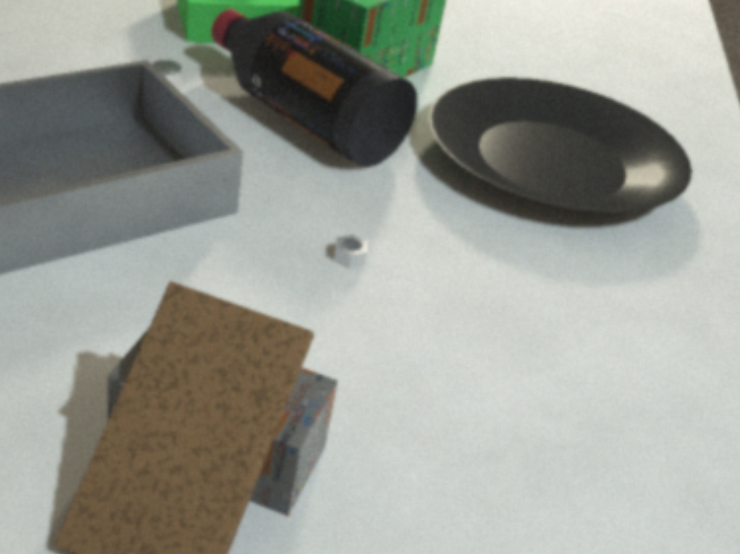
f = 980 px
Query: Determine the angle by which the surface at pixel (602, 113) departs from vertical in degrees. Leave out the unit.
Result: 65
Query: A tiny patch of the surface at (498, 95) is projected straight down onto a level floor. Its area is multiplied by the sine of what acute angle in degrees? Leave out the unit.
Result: 65
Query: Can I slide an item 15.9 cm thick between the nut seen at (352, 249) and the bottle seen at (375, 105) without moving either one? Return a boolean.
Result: False
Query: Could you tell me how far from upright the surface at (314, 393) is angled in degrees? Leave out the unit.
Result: 89
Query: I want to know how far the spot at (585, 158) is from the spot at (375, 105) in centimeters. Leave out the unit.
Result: 18.2
